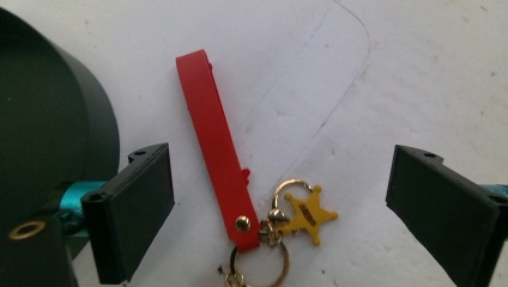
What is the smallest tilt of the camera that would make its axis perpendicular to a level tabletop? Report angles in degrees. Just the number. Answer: 11
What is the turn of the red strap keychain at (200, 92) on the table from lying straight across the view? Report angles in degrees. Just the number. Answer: 71
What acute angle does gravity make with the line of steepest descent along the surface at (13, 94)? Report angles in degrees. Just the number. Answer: 89
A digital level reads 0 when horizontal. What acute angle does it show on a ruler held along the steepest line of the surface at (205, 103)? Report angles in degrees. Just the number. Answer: 7
